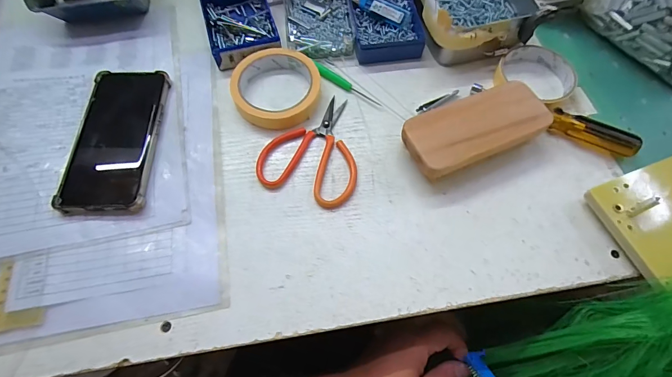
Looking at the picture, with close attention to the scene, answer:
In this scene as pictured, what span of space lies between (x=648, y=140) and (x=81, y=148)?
1.904 ft

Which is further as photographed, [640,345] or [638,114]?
[638,114]

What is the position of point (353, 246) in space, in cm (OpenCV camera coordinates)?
(1.6, 5.3, 32.7)

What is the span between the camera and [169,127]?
37.7cm

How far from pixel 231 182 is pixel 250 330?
0.14 metres

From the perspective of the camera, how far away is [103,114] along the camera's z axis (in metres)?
0.37

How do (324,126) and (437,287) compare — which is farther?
(324,126)

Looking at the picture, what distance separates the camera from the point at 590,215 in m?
0.34

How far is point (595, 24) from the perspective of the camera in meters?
0.43

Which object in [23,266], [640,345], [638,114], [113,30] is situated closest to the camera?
[640,345]

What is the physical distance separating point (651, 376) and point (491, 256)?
14.4 cm

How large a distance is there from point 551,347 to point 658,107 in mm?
292

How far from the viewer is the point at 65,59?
41.3 cm

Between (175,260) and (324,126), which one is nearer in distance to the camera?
(175,260)

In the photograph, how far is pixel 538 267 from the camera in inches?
12.55

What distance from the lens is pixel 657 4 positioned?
0.36 meters

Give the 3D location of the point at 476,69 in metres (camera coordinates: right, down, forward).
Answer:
(0.165, -0.140, 0.412)

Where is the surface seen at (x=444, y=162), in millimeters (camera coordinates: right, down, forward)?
(99, -24, 324)

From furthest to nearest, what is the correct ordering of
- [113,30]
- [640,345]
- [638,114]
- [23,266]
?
[113,30] > [638,114] > [23,266] > [640,345]

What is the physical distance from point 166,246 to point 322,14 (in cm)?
32.2

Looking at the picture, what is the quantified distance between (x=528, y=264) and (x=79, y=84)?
0.51 metres

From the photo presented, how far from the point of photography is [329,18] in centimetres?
43.2

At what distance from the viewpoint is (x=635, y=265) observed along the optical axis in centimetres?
31.1
